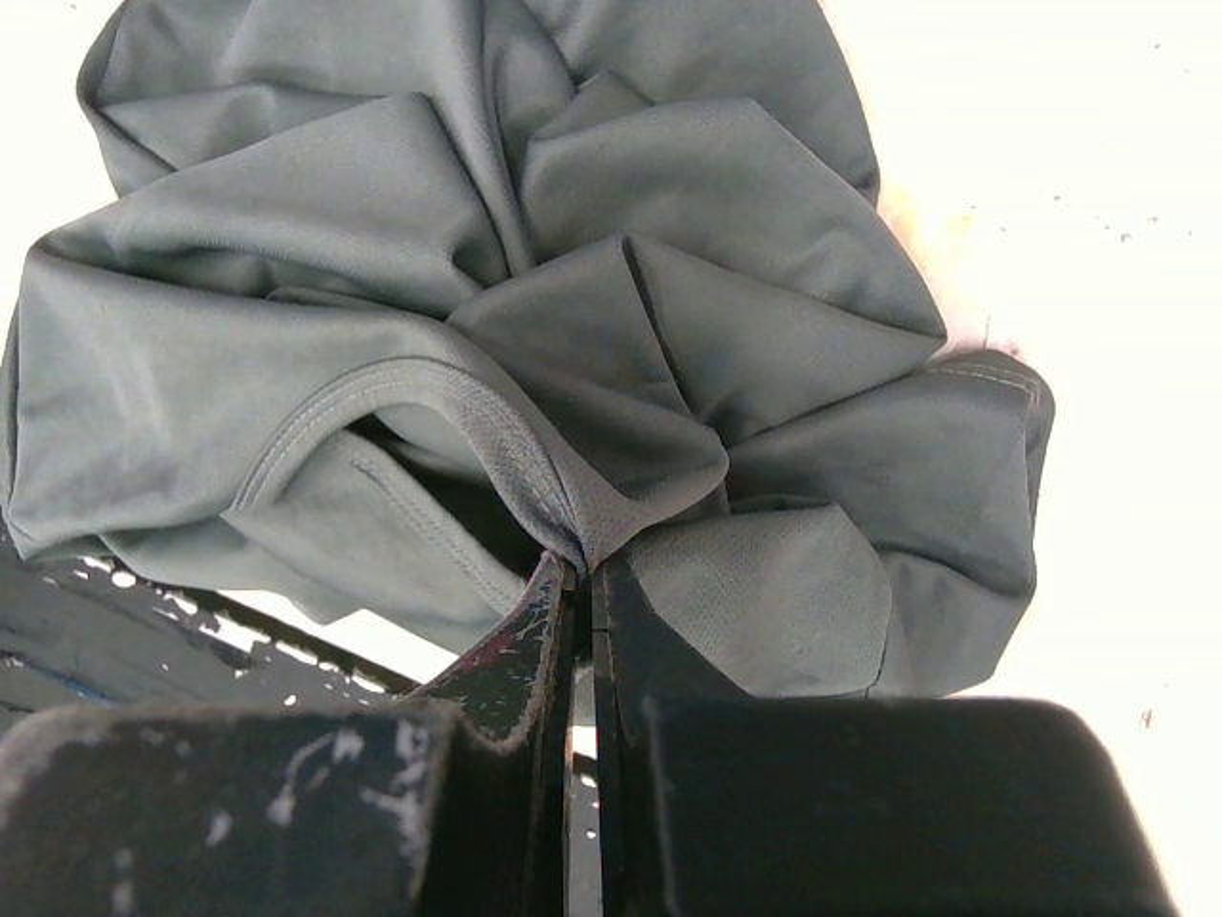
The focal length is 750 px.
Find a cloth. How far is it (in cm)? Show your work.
Pixel: (451, 291)
Endpoints: (25, 269), (1034, 373)
Size in pixels = sqrt((1034 - 25)^2 + (373 - 269)^2) = 1014 px
True size: about 30.1 cm
Distance = focal length * true size / size in pixels = 750 * 30.1 / 1014 = 22.3 cm
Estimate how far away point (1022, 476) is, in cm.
20.2
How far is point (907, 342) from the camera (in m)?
0.20
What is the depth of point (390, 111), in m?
0.21
